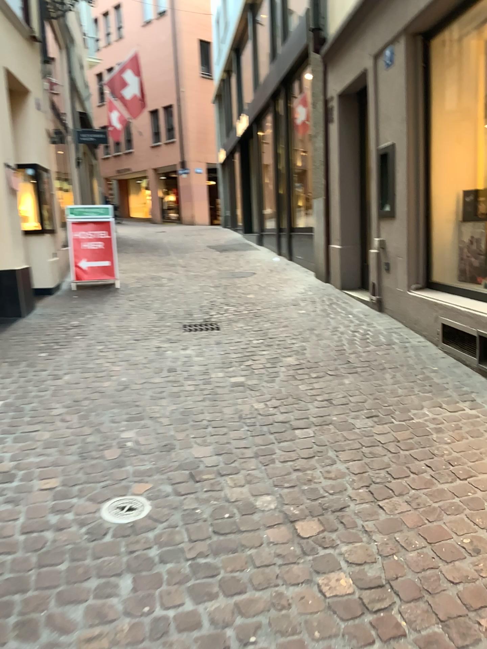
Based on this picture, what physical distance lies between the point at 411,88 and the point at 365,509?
11.9 ft

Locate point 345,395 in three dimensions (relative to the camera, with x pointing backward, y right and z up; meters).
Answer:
(-3.45, 0.65, -0.50)

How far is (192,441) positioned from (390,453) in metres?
1.03

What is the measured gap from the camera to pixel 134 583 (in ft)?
6.02

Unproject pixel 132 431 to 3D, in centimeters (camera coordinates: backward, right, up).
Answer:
(-305, -62, -64)

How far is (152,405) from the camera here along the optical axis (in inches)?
134

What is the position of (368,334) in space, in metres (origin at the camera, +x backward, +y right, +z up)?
(-4.80, 1.11, -0.15)

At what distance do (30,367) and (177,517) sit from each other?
2422 mm

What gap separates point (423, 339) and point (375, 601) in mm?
3116

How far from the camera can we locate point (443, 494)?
2289 mm

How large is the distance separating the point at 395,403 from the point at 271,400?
2.49 feet

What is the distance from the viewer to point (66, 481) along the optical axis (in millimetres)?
2498

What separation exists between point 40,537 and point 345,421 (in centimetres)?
170

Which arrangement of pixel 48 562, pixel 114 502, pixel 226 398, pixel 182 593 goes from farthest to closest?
pixel 226 398 > pixel 114 502 > pixel 48 562 > pixel 182 593

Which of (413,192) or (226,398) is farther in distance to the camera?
(413,192)

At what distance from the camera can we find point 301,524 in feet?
7.09

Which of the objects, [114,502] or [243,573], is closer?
[243,573]

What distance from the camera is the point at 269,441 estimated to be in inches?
114

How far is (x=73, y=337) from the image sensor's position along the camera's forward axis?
4.95 m

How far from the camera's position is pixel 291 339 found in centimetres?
472

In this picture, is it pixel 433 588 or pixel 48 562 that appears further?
pixel 48 562

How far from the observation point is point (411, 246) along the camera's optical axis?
4.71 m

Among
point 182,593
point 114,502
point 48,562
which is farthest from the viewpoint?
point 114,502
